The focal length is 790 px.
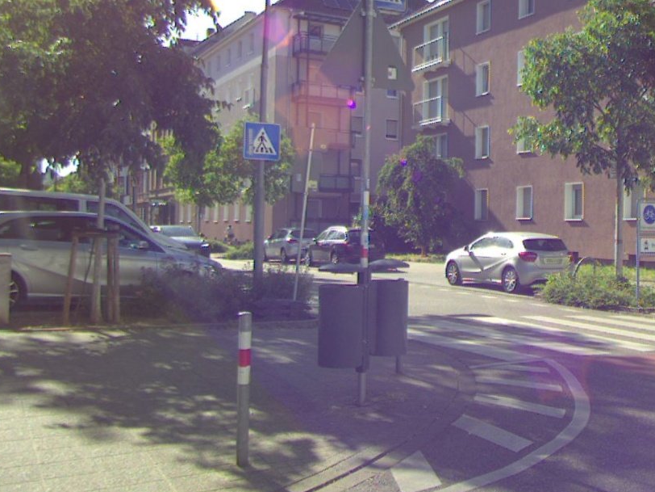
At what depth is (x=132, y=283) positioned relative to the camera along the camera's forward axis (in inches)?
542

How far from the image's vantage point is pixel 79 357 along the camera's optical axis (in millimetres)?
8277

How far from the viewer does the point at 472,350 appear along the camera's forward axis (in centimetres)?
893

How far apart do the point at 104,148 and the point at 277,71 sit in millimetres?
43259

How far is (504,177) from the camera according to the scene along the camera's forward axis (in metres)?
33.9

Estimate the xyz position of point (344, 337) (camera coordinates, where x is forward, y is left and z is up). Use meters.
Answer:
(6.15, -0.14, -0.66)

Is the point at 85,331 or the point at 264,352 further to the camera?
the point at 85,331

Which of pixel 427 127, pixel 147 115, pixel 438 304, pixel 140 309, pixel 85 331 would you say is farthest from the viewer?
pixel 427 127

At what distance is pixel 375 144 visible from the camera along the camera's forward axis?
5484 centimetres

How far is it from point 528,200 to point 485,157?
3.88m

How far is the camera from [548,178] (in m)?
30.9

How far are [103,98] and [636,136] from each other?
1181 cm

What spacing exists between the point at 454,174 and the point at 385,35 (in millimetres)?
31887

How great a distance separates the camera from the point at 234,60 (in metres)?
59.4

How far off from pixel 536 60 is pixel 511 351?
29.8 ft

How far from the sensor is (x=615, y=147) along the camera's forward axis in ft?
60.0

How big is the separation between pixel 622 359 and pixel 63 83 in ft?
27.3

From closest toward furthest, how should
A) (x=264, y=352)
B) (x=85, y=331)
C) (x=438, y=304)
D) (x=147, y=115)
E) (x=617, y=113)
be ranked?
(x=264, y=352), (x=85, y=331), (x=147, y=115), (x=438, y=304), (x=617, y=113)

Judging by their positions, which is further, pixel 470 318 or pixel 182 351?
pixel 470 318

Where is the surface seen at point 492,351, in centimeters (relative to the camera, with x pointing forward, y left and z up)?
(885, -187, -114)

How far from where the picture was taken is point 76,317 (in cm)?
1192

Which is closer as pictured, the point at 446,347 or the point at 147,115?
the point at 446,347

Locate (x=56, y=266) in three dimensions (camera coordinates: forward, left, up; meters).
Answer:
(13.34, 4.13, -0.28)
